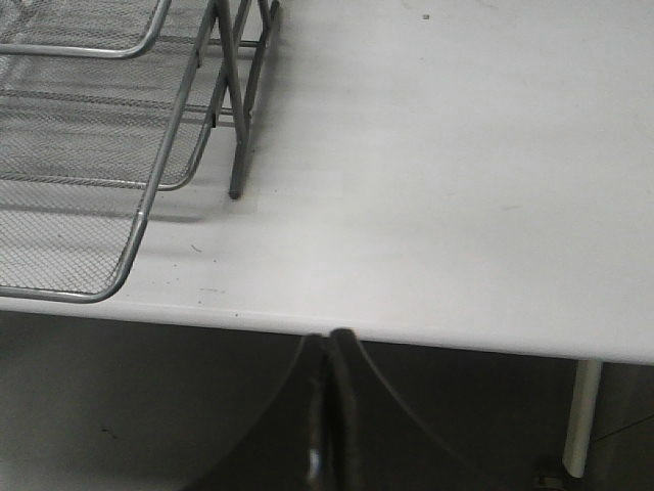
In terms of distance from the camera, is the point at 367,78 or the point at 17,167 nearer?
the point at 17,167

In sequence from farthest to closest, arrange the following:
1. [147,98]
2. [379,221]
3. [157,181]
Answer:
[147,98], [379,221], [157,181]

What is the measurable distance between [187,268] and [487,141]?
301 mm

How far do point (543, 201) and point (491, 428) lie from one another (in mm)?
722

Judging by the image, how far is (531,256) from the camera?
0.416 metres

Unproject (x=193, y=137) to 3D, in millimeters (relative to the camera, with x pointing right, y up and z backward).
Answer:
(-114, 84, -442)

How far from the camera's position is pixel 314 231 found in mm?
433

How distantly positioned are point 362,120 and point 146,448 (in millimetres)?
867

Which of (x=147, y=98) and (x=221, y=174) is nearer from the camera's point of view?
(x=221, y=174)

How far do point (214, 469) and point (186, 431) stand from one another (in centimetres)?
109.0

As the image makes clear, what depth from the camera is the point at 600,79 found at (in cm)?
52.4

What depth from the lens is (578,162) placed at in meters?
0.467

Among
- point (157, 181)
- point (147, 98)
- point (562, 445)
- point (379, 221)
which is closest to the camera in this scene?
point (157, 181)

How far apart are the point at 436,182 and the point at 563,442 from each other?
2.608ft

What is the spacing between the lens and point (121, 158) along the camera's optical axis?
47.1 centimetres

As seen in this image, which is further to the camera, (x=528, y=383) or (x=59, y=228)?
(x=528, y=383)

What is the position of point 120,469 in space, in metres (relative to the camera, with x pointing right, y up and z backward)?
(-0.409, -0.472, -1.020)

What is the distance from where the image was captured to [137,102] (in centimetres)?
50.5

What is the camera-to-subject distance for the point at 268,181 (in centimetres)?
46.2

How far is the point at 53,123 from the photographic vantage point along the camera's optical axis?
496 mm

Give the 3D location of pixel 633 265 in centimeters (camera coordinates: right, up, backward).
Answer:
(25.0, -2.6, -41.1)

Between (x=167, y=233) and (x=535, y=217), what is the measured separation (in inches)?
12.52

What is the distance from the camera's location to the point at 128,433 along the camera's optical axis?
1.055 metres
